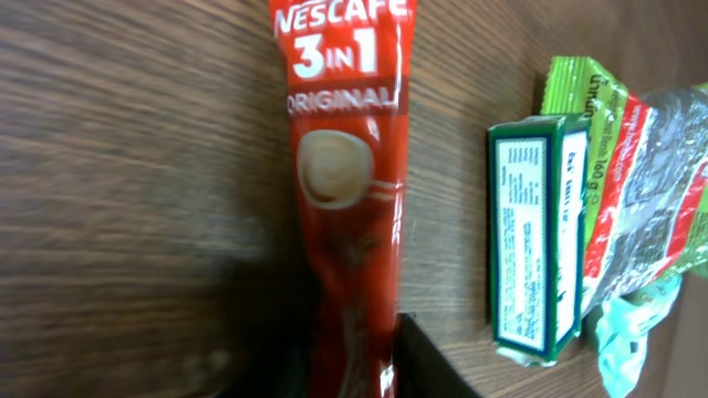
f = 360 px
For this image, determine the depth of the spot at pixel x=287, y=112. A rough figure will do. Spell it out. Eighty-seven millimetres
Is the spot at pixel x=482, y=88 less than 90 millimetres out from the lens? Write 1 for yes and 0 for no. 0
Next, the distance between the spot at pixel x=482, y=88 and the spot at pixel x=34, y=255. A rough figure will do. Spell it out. One hundred thirty-eight millimetres
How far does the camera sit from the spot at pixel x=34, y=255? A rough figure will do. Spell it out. Sixty-one millimetres
